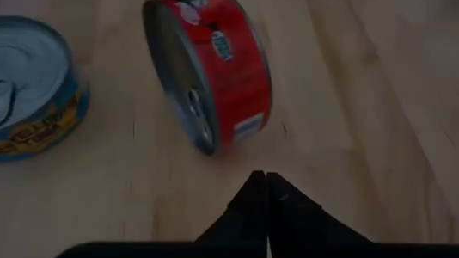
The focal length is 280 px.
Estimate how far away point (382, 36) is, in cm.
24.7
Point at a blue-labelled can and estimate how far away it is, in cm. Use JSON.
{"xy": [15, 84], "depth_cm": 15.4}
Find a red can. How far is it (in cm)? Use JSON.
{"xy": [213, 67], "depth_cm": 12.0}
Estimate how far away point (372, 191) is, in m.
0.179
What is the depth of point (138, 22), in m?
0.225
